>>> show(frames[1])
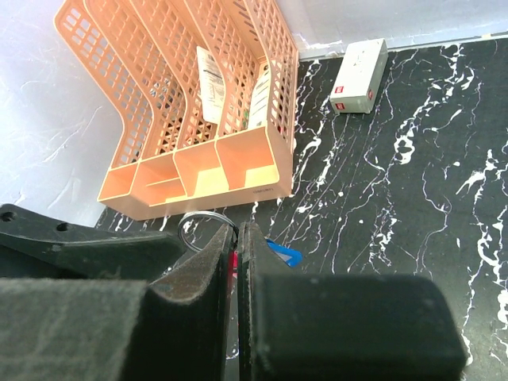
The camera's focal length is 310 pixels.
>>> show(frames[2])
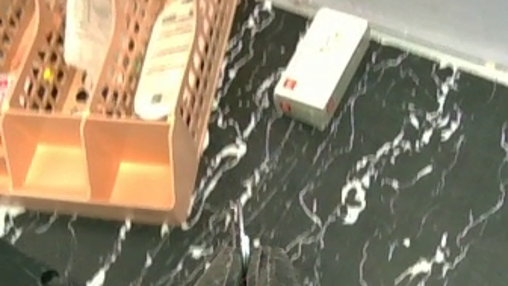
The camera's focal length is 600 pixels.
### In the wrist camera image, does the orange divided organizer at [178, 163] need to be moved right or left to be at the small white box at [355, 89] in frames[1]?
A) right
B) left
A

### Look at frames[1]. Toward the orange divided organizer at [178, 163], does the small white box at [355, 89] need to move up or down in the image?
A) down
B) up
A

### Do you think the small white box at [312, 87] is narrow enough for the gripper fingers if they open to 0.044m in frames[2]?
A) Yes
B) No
B

